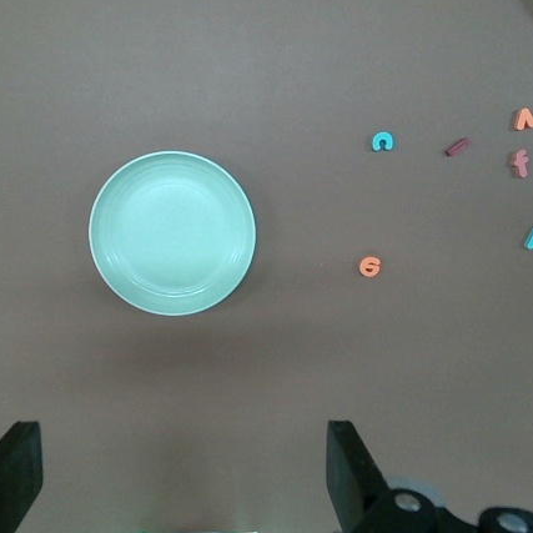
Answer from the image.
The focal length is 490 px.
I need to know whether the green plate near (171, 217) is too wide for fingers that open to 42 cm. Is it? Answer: No.
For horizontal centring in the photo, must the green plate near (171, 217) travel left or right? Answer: right
